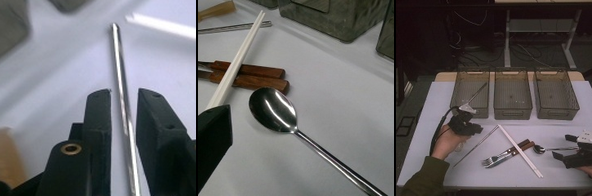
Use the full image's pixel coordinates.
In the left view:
The actual distance between point [185, 112] and the steel chopstick near [127, 128] is close to 0.045 m.
The camera sees the steel chopstick near [127, 128] at a depth of 0.168 m.
The estimated distance from point [64, 135] to point [129, 45] is 0.085 m.
From where the picture was taken, point [64, 135] is about 0.160 m away.
Point [185, 112] appears at a camera distance of 0.177 m.
